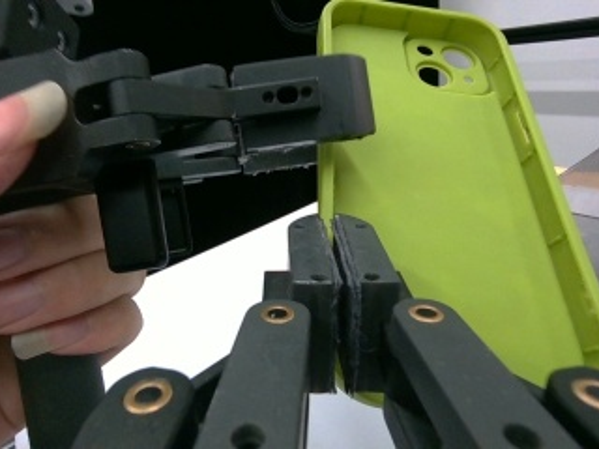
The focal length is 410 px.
Of the spot at column 500, row 62 and the spot at column 397, row 335, the one nearer the lens is the spot at column 397, row 335.
Measured in 3D, the distance from the spot at column 358, row 111 to the spot at column 397, row 335 is 7 cm.
The depth of the spot at column 358, row 111 is 12 cm.
Measured from the camera, the spot at column 453, row 130 is 21 cm away.
From where the picture was taken, the spot at column 414, row 406 is about 7 cm away.
Measured from the camera, the spot at column 581, row 352 is 15 cm away.
